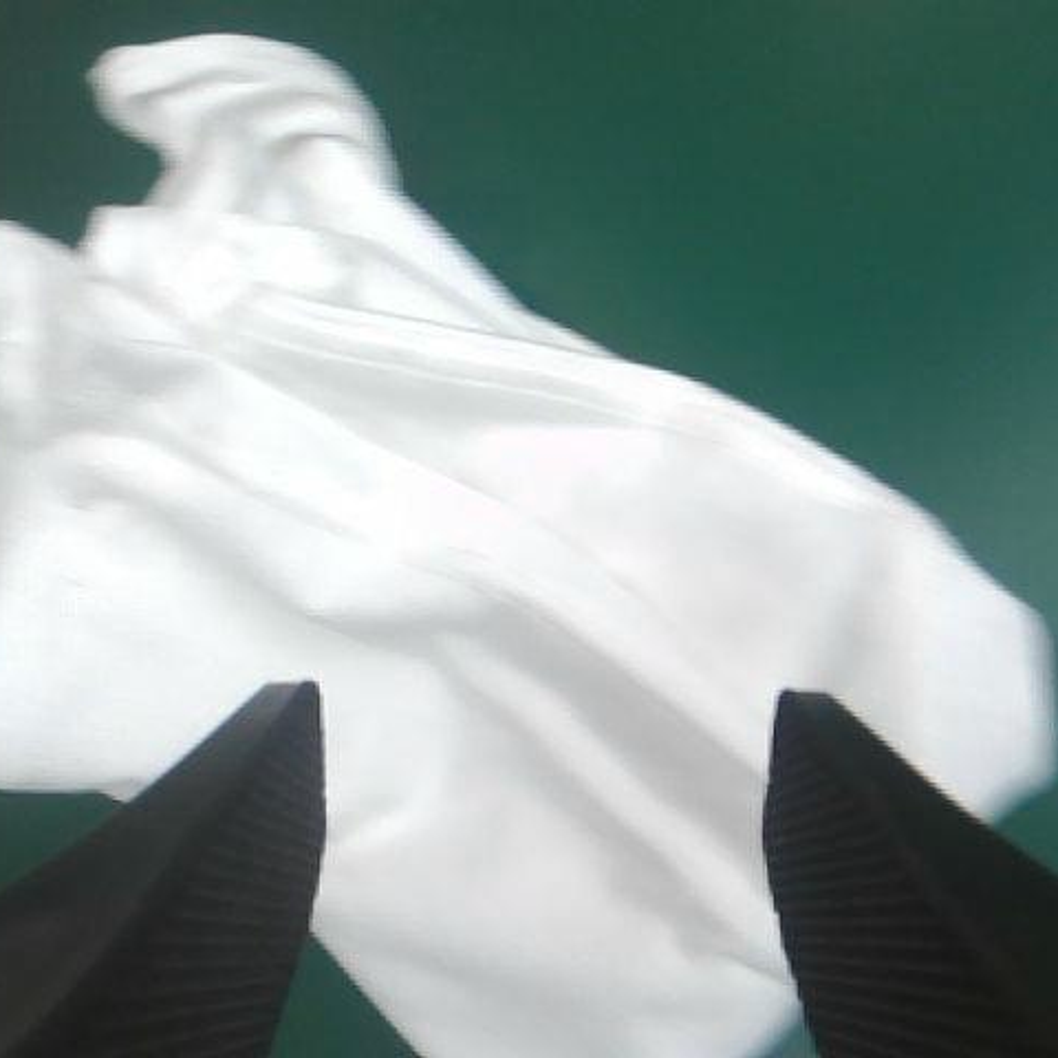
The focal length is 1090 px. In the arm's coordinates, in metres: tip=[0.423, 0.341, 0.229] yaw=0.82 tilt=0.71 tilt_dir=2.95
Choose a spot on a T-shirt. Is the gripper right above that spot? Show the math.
T-shirt: pixel (492, 552)
Spot straight below the gripper: (786, 748)
Error right in the picture ≈ -0.064 m
Error up in the picture ≈ 0.044 m
Picture right, in the arm's axes = (cos(yaw), sin(yaw)) = (cos(0.82), sin(0.82)) = (0.682, 0.731)
Picture up, in the arm's axes = (-sin(yaw), cos(yaw)) = (-0.731, 0.682)
Move = error right · picture right + error up · picture up = -0.064 · (0.682, 0.731) + 0.044 · (-0.731, 0.682) = (-0.076, -0.017) m
Goal = tip + move = (0.423, 0.341) + (-0.076, -0.017) = (0.347, 0.324) m
Length of the move = √((-0.076)² + (-0.017)²) = 0.078 m
Lined up (within 0.02 m)? 0.078 ≥ 0.02, so no
